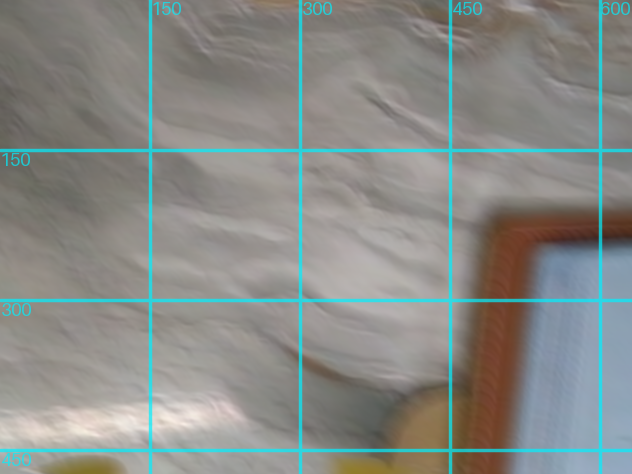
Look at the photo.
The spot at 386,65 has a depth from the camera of 15.2 centimeters.
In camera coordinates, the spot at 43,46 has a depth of 12.5 centimeters.
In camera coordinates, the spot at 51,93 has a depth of 12.8 centimeters.
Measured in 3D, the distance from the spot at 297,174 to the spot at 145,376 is 5.2 centimeters.
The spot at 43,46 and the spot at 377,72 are 6.5 centimeters apart.
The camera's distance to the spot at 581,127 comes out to 17.4 centimeters.
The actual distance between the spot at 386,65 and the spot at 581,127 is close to 5.1 centimeters.
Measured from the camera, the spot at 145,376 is 14.8 centimeters away.
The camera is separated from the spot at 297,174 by 15.0 centimeters.
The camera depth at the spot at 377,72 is 15.1 centimeters.
